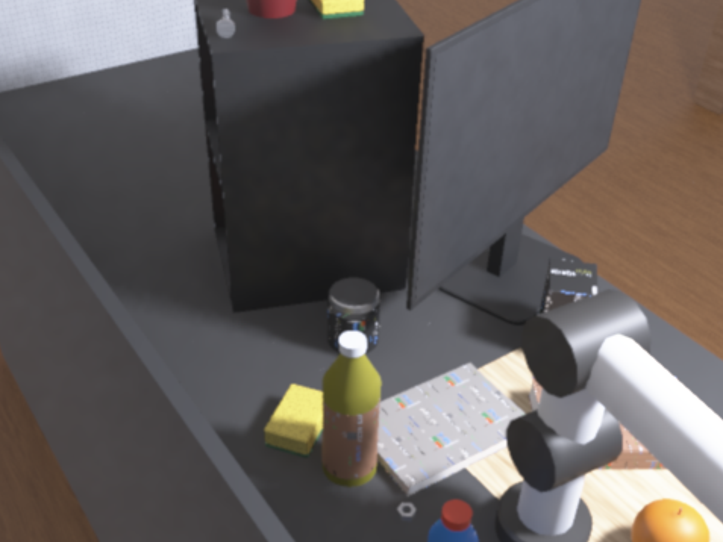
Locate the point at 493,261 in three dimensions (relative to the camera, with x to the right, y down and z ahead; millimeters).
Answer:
(212, -15, 1430)

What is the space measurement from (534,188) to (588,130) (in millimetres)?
173

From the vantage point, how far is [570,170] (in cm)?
147.5

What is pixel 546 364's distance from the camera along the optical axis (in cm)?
86.1

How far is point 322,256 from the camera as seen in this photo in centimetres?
134.1

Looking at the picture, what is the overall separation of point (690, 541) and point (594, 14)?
74.7 centimetres

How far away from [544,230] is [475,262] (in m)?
1.50

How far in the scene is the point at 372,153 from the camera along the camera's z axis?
1.26 m

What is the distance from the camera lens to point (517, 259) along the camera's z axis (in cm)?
148.0

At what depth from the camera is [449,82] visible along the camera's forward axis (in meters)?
1.04

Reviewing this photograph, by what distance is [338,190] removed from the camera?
1279mm

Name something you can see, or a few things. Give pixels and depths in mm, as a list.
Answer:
- jar (353, 312): 1236 mm
- book (441, 427): 1154 mm
- monitor (517, 130): 1246 mm

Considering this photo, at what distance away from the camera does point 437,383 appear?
122.1 cm

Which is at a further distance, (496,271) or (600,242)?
(600,242)

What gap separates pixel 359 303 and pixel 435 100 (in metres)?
0.33

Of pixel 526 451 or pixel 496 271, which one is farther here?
pixel 496 271

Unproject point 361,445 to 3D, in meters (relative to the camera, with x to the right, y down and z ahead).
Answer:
(0.000, 0.209, 1.050)
